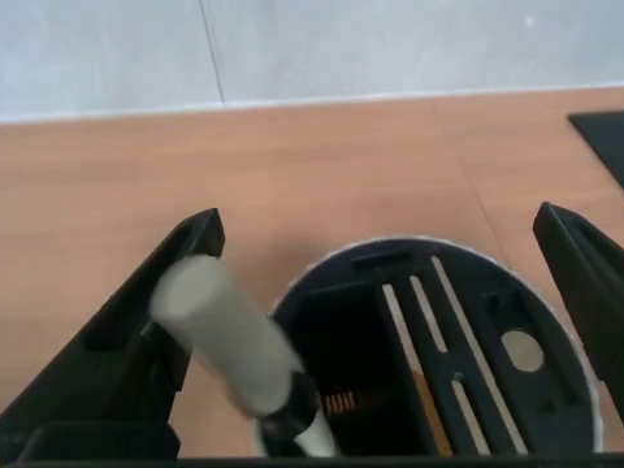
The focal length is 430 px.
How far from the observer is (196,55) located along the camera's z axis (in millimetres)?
554

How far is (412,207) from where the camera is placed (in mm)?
481

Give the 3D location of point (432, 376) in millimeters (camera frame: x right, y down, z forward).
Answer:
(49, 58, 167)

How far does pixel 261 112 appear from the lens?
0.592 meters

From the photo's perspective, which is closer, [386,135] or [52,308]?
[52,308]

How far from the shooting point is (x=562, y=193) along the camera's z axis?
0.497 metres

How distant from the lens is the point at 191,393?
1.154 ft

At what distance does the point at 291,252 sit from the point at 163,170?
19.6 cm

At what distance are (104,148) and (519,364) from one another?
529mm

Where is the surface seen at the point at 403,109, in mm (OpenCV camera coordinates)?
(132, -178, 600)

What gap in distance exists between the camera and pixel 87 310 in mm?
404

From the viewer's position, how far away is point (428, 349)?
174mm

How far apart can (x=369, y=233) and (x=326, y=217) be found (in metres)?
0.051

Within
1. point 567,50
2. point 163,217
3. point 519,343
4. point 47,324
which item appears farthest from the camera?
point 567,50

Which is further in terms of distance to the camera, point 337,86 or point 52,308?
point 337,86

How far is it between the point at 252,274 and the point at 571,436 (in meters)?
0.318

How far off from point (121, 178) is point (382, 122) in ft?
1.104

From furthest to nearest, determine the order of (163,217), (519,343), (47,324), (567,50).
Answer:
(567,50), (163,217), (47,324), (519,343)

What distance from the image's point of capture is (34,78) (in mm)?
563

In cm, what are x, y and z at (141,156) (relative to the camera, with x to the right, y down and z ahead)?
(-20.5, -9.4, 53.4)

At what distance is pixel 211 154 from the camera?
53.7 centimetres

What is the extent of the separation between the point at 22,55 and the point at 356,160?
0.420 metres

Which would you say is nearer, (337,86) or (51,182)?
(51,182)
